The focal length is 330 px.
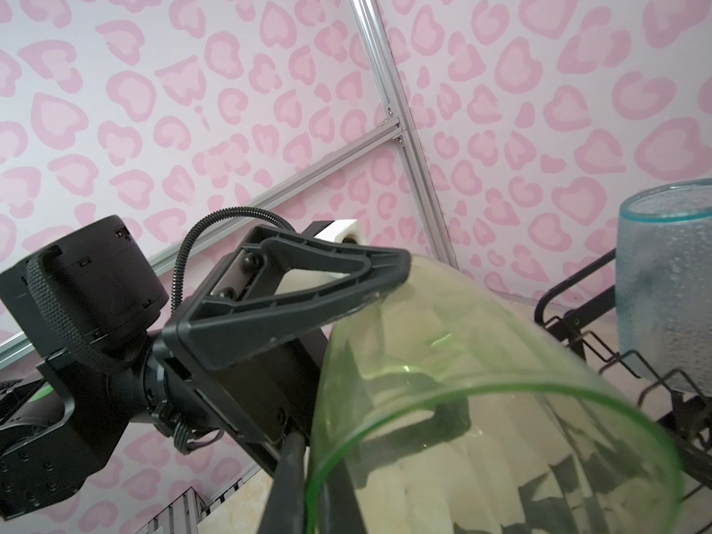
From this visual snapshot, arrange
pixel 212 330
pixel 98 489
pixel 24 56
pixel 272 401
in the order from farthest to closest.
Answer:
pixel 98 489 → pixel 24 56 → pixel 272 401 → pixel 212 330

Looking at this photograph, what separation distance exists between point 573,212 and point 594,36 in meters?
0.23

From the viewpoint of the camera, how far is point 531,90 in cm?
54.7

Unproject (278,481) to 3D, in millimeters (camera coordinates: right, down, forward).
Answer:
(-18, 46, 73)

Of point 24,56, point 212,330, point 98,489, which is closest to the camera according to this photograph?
point 212,330

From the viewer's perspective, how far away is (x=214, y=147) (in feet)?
1.82

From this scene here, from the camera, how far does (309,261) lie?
138 mm

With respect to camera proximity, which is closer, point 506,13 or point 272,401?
point 272,401

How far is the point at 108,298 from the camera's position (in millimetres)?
159

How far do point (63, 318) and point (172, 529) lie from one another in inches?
23.00

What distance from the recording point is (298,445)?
85mm

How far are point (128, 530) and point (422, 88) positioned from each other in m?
0.96

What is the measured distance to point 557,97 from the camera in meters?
0.53

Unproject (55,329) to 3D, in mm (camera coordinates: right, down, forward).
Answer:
(-158, 31, 151)

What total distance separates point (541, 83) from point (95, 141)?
68.1 centimetres

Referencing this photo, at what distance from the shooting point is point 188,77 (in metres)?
0.52

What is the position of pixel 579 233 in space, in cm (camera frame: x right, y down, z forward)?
(36.1, -5.2, 60.3)

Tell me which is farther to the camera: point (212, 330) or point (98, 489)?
point (98, 489)

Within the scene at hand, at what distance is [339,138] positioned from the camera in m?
0.69

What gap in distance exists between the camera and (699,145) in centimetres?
44.9

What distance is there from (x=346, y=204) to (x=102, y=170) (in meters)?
0.45

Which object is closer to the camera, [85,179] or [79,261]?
[79,261]

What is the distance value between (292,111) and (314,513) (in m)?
0.66
